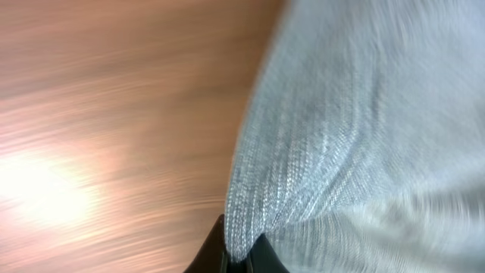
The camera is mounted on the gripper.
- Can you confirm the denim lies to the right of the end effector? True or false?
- True.
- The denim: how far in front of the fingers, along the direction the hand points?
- 123 mm.
